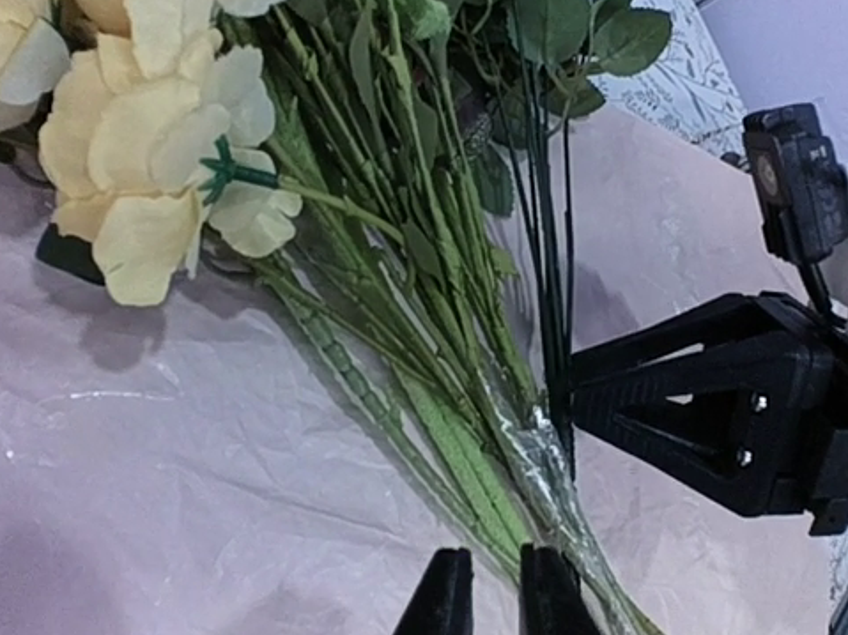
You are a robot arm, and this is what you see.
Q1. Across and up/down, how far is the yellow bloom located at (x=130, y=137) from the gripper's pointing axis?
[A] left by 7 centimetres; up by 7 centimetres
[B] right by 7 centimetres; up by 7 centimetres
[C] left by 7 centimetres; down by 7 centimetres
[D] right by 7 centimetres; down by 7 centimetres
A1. A

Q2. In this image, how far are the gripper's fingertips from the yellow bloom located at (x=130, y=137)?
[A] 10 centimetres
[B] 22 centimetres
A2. A

